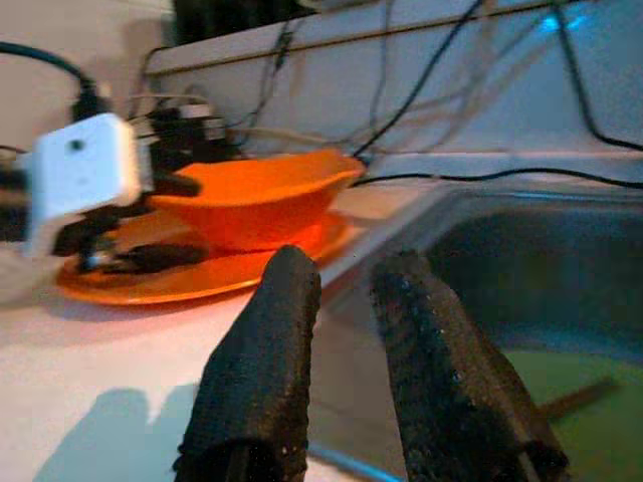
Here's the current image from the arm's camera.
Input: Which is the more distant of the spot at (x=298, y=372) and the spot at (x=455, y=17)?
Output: the spot at (x=455, y=17)
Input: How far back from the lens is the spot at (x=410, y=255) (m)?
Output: about 0.099m
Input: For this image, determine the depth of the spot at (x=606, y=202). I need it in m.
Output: about 0.413m
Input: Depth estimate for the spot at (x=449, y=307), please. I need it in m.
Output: about 0.075m
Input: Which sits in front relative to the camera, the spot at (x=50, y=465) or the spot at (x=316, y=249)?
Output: the spot at (x=50, y=465)
